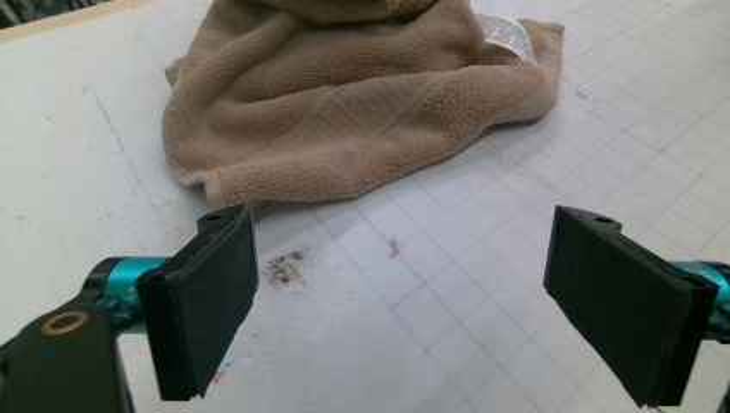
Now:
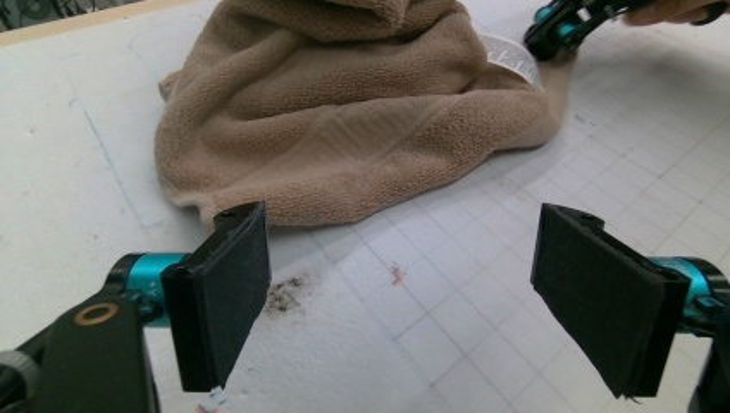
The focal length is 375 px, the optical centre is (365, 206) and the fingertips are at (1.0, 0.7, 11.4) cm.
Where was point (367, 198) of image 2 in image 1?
[365, 174]
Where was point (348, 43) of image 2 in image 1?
[346, 25]
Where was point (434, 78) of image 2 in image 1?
[432, 57]
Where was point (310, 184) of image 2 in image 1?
[311, 161]
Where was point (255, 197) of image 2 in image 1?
[257, 172]
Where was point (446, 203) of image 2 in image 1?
[444, 179]
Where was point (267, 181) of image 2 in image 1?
[269, 159]
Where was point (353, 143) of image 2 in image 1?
[353, 122]
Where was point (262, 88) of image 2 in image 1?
[264, 71]
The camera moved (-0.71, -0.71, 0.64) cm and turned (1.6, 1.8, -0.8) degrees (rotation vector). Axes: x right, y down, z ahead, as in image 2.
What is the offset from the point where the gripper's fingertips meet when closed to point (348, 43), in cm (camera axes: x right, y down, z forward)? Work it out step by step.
Match in image 1: (346, 25)
Lens distortion: small
Corrected for the turn = (346, 25) rotated by (-1.6, -1.8, 0.8) degrees = (337, 37)
Parallax in x = 337 - 348 = -11 px
Pixels from centre = 337 - 365 = -28 px
Depth = (focal length * move right - pixels from centre * move ahead) / parallax = (375 * (-0.71) - (-28) * 0.64) / (-11) = (-266.25 - (-17.92)) / (-11) = -248.33 / (-11) = 22.6 cm
Right of the camera = (x - centre x) * depth / focal length = (348 - 365) * 22.6 / 375 = -1.0 cm
Down from the camera = (y - centre y) * depth / focal length = (43 - 206) * 22.6 / 375 = -9.8 cm
From the fingertips = (right, down, depth) - fingertips = (-1.0, -9.8, 22.6) - (1.0, 0.7, 11.4) = (-2.0, -10.5, 11.2) cm
Between the fingers? no
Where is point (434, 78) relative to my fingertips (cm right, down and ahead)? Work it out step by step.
Match in image 1: (432, 57)
Lens distortion: small
Corrected for the turn = (432, 57) rotated by (-1.6, -1.8, 0.8) degrees = (421, 71)
Parallax in x = 421 - 434 = -13 px
Pixels from centre = 421 - 365 = 56 px
Depth = (focal length * move right - pixels from centre * move ahead) / parallax = (375 * (-0.71) - 56 * 0.64) / (-13) = (-266.25 - 35.84) / (-13) = -302.09 / (-13) = 23.2 cm
Right of the camera = (x - centre x) * depth / focal length = (434 - 365) * 23.2 / 375 = 4.3 cm
Down from the camera = (y - centre y) * depth / focal length = (78 - 206) * 23.2 / 375 = -7.9 cm
From the fingertips = (right, down, depth) - fingertips = (4.3, -7.9, 23.2) - (1.0, 0.7, 11.4) = (3.3, -8.6, 11.8) cm
Between the fingers? no
